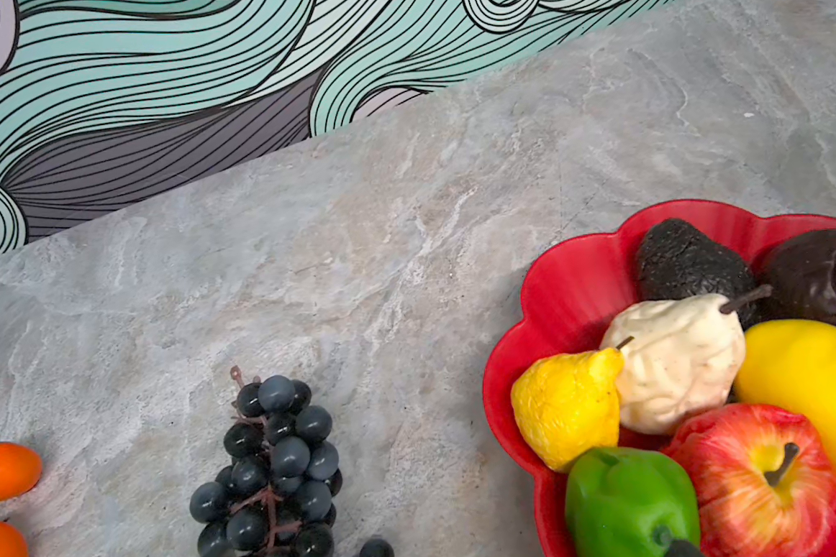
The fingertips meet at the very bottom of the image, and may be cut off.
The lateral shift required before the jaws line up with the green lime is 0.064 metres to the right.
